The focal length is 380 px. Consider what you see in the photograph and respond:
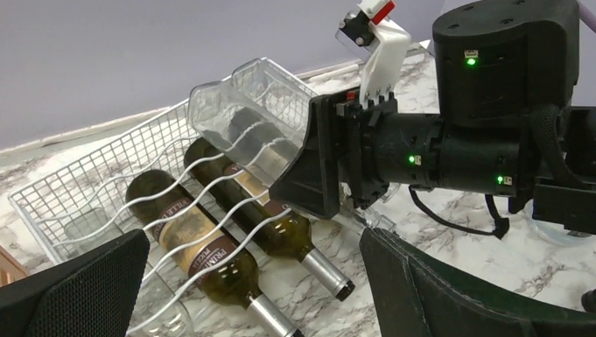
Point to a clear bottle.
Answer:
[171,332]

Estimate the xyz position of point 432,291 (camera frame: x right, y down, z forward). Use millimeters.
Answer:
(32, 30, 91)

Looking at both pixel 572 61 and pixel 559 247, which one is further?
pixel 559 247

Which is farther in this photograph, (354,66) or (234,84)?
(354,66)

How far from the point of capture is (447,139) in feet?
0.880

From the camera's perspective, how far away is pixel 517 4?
22.7 centimetres

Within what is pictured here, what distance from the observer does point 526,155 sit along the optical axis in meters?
0.242

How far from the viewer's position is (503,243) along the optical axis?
577 mm

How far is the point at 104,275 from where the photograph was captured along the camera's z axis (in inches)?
4.12

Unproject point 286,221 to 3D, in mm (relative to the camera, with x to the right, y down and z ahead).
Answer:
(-15, 67, 473)

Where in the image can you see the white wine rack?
[73,192]

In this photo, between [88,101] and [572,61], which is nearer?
[572,61]

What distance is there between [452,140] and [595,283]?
46.4 cm

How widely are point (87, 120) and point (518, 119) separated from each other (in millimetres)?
632

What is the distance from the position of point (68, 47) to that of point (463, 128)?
0.536 meters

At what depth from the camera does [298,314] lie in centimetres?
47.3

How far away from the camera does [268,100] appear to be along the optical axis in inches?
22.15

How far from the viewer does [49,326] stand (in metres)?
0.077

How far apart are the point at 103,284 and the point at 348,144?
0.226 meters
